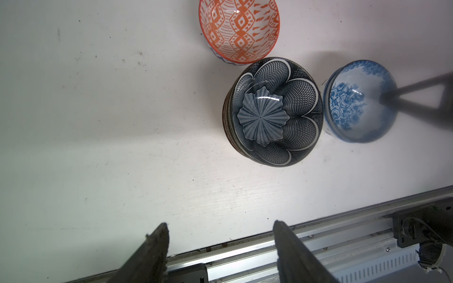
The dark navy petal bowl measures 0.115m across.
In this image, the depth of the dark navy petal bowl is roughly 0.220m.
